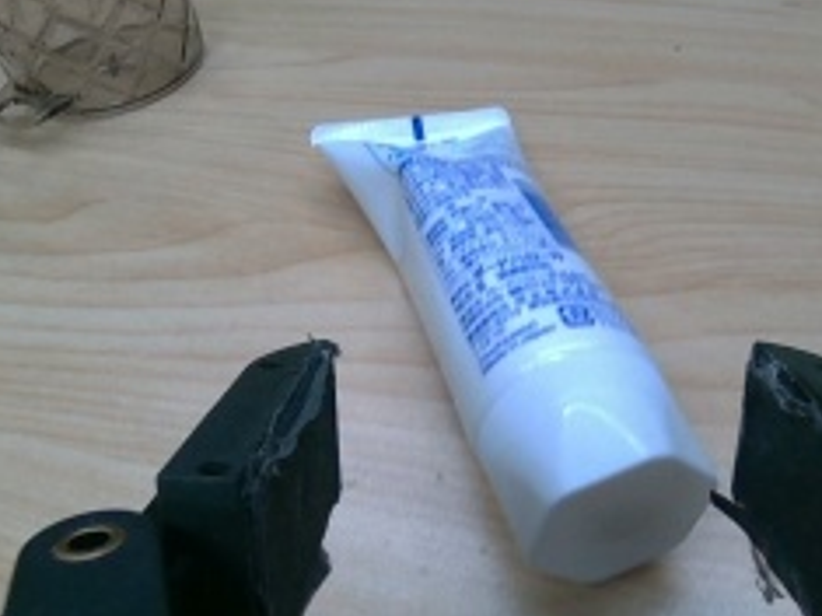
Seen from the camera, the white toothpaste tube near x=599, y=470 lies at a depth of 12.2 centimetres.
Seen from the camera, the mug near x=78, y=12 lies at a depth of 24.5 centimetres.
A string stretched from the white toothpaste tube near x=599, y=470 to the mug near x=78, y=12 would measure 23.4 centimetres.
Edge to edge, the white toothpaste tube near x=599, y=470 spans 3.6 centimetres.
